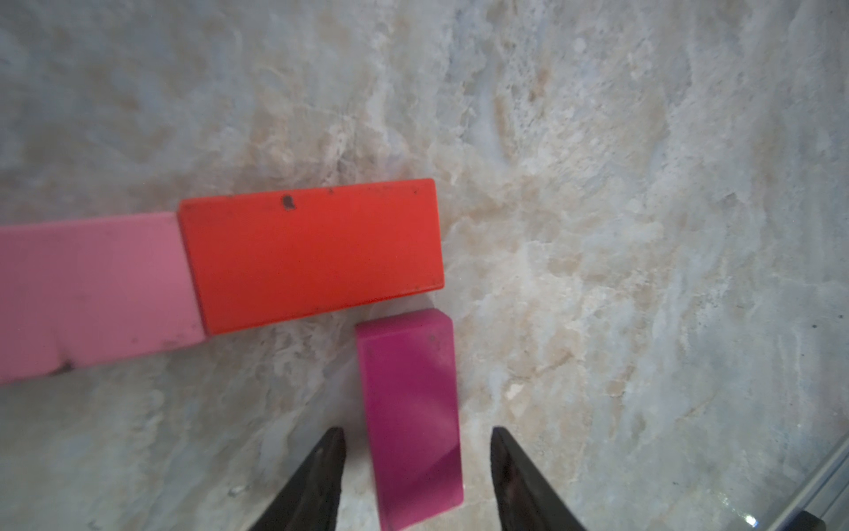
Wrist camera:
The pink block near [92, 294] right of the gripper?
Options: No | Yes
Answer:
No
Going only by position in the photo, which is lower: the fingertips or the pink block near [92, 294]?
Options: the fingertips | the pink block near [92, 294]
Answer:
the fingertips
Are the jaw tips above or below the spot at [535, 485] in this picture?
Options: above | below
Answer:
above
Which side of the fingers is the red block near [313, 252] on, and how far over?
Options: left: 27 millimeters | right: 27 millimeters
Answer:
left: 27 millimeters
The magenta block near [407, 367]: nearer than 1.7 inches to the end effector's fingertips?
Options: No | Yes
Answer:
Yes
